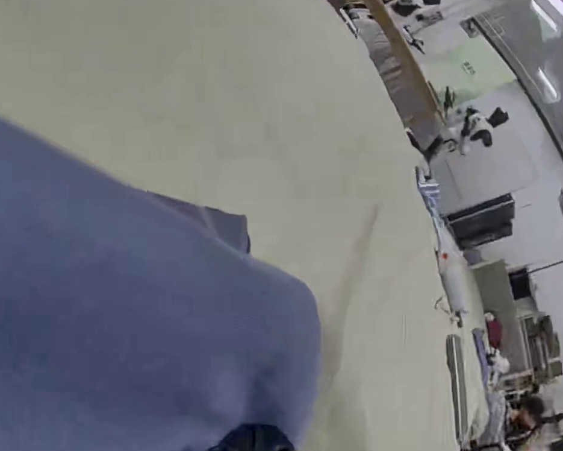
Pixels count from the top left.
The camera's distance to the spot at (300, 162) is greater than its distance to the spot at (153, 156) by 0.11 metres.
Looking through the camera, the spot at (4, 79) is about 0.08 metres away.
The distance from the camera to the spot at (265, 175) is 0.19 metres.
The straight-line distance between the spot at (4, 79) and the spot at (153, 156) is 0.06 metres.
The spot at (478, 46) is at a depth of 4.49 metres.
In terms of distance to the camera, between the spot at (184, 17) and the spot at (389, 233) the larger belongs to the spot at (389, 233).
